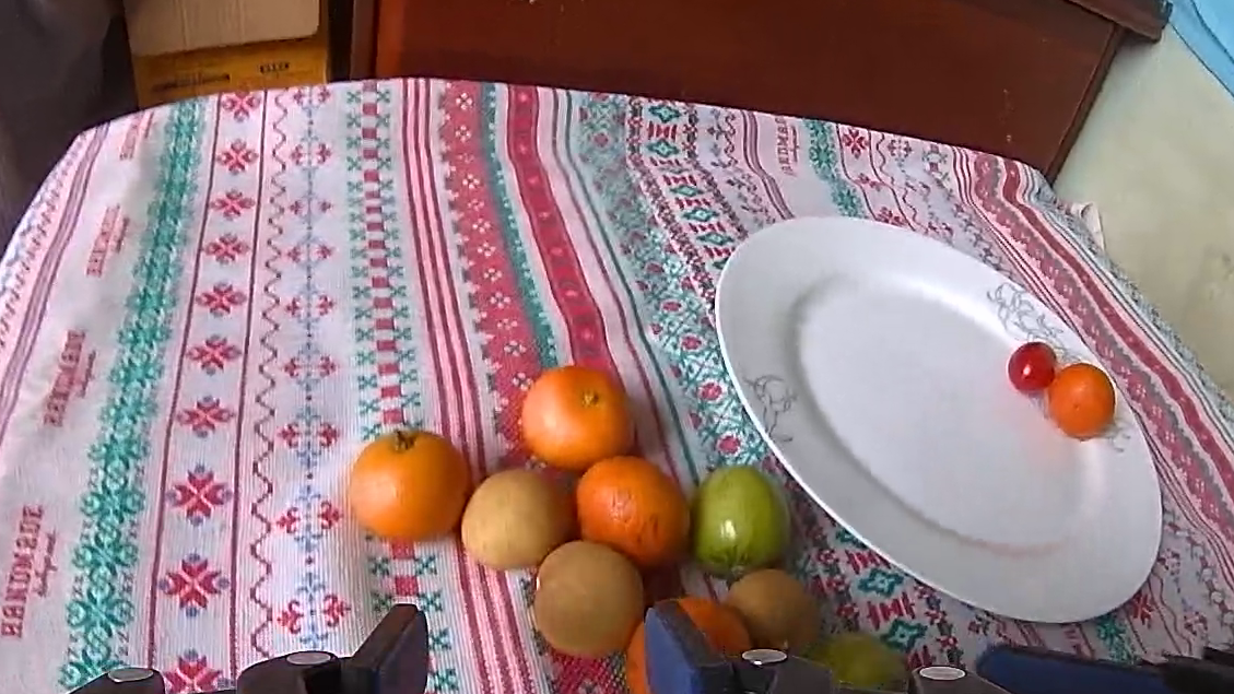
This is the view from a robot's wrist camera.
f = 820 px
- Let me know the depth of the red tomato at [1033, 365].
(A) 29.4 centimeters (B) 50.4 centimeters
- (A) 29.4 centimeters
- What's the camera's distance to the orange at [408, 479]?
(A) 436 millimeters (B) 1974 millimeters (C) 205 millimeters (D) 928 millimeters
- (C) 205 millimeters
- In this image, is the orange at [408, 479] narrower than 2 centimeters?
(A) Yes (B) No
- (B) No
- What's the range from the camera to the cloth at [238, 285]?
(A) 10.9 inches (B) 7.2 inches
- (A) 10.9 inches
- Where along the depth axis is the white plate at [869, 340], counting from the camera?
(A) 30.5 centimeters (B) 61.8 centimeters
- (A) 30.5 centimeters
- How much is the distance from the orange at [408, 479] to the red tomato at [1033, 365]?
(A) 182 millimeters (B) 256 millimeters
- (B) 256 millimeters
